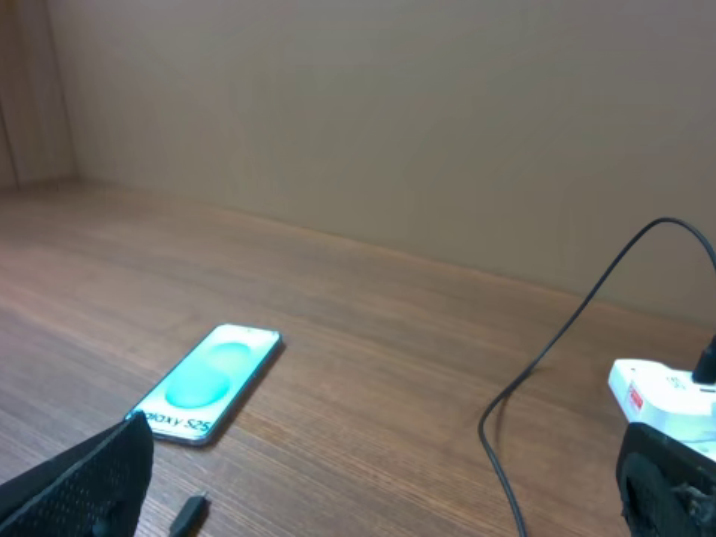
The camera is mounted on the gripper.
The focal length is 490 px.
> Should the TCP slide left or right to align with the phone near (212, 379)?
left
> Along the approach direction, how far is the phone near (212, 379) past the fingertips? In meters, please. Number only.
0.250
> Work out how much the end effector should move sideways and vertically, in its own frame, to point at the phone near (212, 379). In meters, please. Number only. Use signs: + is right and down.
[-0.144, 0.177]
